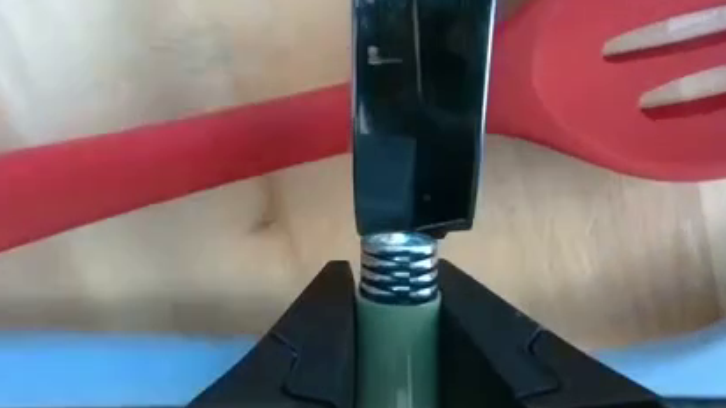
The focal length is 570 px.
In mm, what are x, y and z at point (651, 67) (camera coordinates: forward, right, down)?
(111, 56, -26)

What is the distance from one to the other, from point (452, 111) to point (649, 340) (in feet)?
0.296

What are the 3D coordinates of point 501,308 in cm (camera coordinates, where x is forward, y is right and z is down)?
(8.5, 2.0, 1.5)

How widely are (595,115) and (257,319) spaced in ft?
0.262

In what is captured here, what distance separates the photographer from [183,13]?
0.109 meters

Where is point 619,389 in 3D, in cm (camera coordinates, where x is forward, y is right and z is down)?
(6.3, 2.8, 2.0)

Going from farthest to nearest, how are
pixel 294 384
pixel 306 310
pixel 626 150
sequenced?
pixel 626 150 > pixel 306 310 > pixel 294 384

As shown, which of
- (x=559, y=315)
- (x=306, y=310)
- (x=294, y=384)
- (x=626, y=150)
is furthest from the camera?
(x=559, y=315)

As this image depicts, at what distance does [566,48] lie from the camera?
0.338 feet

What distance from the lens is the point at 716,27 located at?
0.115 meters

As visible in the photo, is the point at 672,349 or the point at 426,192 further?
the point at 672,349

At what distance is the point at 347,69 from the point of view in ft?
0.374

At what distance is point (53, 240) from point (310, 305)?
0.214 feet

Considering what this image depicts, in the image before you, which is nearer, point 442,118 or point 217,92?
point 442,118

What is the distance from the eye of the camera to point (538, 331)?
0.255 ft

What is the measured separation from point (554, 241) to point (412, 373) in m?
0.057

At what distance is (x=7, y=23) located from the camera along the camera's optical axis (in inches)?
4.17

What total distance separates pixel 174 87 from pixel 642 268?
0.355 ft

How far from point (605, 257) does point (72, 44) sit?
0.394ft

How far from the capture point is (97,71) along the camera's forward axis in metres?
0.110

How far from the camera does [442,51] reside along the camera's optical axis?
75 mm

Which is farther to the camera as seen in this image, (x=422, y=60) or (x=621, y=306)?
(x=621, y=306)

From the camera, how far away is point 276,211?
0.120m
